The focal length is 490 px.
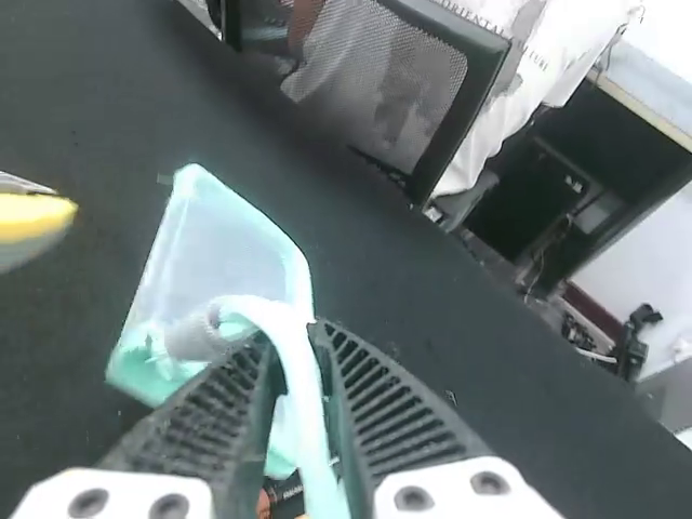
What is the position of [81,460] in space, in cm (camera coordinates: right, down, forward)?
(-14.5, 11.6, 27.7)

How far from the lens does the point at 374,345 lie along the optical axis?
0.40 metres

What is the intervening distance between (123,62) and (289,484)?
45.4 cm

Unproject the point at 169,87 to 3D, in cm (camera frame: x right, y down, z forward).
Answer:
(-18.1, -17.6, 52.2)

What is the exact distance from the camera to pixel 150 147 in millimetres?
453

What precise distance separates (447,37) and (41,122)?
44.3 cm

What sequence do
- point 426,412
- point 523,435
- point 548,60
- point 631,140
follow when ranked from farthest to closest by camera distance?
point 631,140 > point 548,60 > point 523,435 > point 426,412

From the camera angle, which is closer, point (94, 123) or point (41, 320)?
point (41, 320)

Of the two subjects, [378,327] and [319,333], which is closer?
[319,333]

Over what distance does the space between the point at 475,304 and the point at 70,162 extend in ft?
1.25

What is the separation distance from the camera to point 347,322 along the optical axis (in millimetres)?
405

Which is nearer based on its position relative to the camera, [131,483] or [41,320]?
[131,483]

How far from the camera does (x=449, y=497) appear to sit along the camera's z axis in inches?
2.92

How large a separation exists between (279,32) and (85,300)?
0.53m

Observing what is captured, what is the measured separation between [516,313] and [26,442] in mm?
412

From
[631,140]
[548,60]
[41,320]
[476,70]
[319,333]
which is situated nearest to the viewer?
[319,333]

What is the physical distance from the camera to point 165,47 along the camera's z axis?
567mm

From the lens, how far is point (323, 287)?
16.54 inches

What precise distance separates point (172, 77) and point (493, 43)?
364 millimetres

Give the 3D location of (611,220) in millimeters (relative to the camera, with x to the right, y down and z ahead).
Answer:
(1103, -134, 2004)

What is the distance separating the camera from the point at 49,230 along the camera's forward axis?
19.4 cm

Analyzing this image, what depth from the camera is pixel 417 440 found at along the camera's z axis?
88 mm

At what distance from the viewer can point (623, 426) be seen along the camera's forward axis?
44.0 cm
